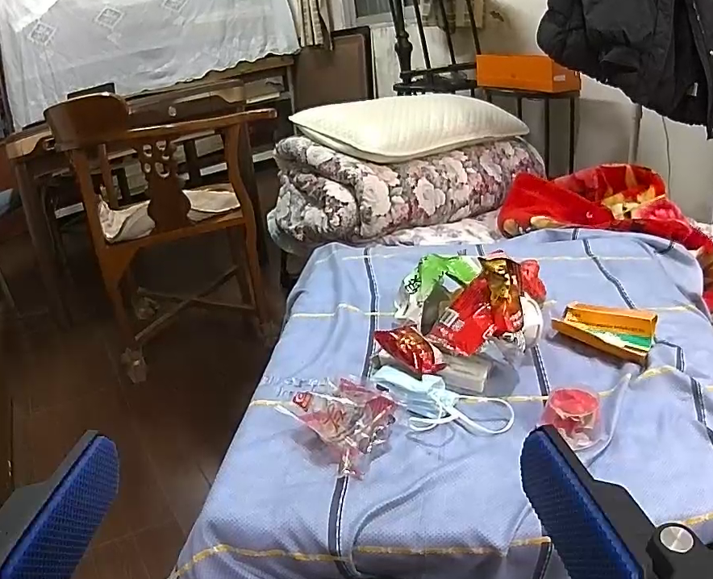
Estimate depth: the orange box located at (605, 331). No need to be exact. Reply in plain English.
Around 460mm.
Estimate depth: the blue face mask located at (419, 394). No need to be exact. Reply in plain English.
Around 401mm.
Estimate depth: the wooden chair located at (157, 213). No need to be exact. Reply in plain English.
Around 1160mm.
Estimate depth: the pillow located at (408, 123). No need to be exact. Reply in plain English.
Around 1325mm.
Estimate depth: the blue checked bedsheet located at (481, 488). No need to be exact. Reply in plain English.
Around 326mm.
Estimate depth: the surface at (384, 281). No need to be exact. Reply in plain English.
Around 633mm.
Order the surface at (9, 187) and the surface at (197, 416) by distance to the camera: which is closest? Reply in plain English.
The surface at (197, 416) is closer.
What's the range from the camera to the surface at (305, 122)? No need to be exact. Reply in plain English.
Depth: 1416mm.
